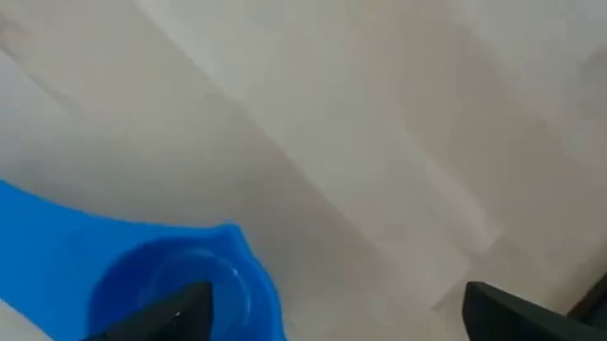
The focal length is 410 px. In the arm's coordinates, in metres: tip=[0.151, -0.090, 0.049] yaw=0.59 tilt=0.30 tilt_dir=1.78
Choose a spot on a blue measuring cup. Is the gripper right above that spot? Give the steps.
Blue measuring cup: at (79, 266)
Going straight down, the gripper lands at: (314, 255)
Offset right in the picture: about -0.080 m
Offset up in the picture: about 0.003 m
Picture right, in the arm's axes = (cos(yaw), sin(yaw)) = (cos(0.59), sin(0.59)) = (0.831, 0.556)
Picture up, in the arm's axes = (-sin(yaw), cos(yaw)) = (-0.556, 0.831)
Move = offset right * picture right + offset up * picture up = -0.080 * (0.831, 0.556) + 0.003 * (-0.556, 0.831) = (-0.068, -0.042) m
New position = tip + move = (0.151, -0.090) + (-0.068, -0.042) = (0.083, -0.132) m
Distance to move = sqrt((-0.068)^2 + (-0.042)^2) = 0.080 m
Lined up (within 0.02 m)? 0.080 >= 0.02, so no
